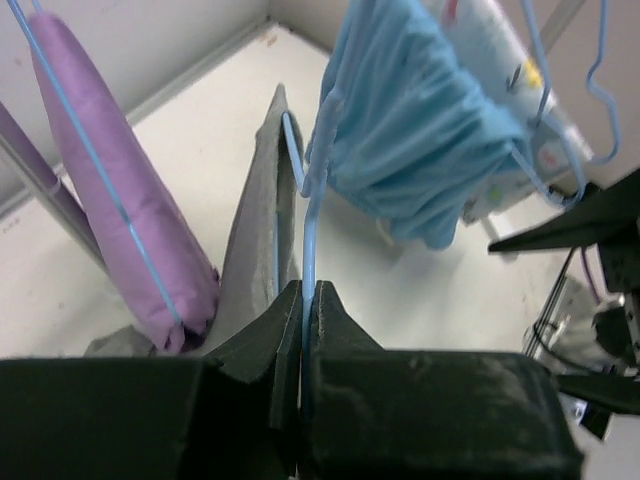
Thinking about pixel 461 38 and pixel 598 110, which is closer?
pixel 461 38

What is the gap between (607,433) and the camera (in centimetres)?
52.0

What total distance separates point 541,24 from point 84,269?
2.383ft

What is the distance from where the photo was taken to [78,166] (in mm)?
276

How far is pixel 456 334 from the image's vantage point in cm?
55.3

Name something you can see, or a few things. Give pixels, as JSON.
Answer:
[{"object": "shirt", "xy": [263, 211]}, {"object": "pale-blue wire hanger", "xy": [308, 226]}]

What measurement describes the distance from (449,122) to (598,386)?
23.3 cm

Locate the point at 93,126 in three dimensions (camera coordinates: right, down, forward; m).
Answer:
(-0.163, -0.082, 0.274)

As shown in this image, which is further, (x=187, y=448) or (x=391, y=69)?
(x=391, y=69)

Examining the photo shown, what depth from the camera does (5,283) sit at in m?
0.503

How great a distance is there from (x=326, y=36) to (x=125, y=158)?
65.6 cm

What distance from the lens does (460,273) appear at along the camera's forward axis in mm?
593

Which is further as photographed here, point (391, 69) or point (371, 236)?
point (371, 236)

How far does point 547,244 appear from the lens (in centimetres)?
27.8

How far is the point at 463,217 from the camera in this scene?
563mm

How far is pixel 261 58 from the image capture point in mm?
731

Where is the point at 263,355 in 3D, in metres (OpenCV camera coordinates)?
(-0.012, 0.023, 0.079)

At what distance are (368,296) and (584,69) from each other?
0.464 meters
